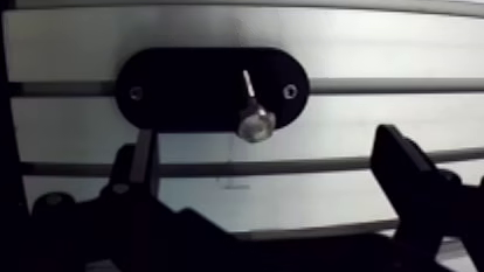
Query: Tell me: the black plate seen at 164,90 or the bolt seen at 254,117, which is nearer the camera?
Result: bolt
